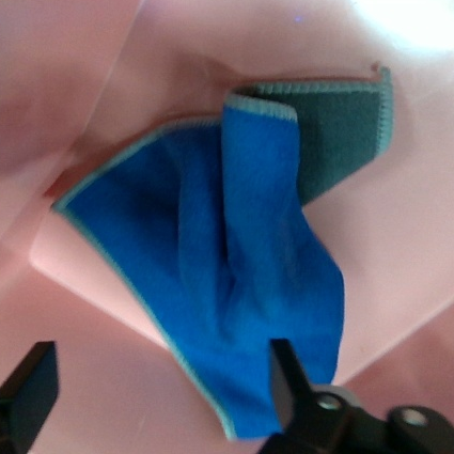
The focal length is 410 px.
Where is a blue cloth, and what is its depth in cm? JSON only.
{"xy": [192, 213], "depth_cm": 20.2}
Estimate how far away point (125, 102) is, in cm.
21.2
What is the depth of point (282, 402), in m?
0.127
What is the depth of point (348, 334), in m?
0.247
